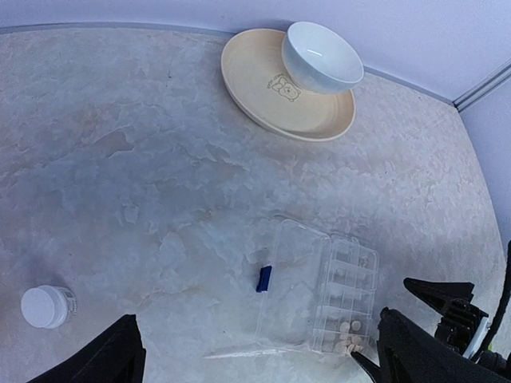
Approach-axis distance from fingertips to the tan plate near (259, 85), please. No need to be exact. 32 centimetres
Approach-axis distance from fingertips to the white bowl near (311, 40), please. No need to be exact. 36 centimetres
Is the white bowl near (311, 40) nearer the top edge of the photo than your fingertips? yes
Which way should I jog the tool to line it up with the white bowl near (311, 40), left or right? right
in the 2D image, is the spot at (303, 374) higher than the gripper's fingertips no
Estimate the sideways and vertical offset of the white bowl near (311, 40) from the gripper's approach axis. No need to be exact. 8 centimetres to the right; 12 centimetres up
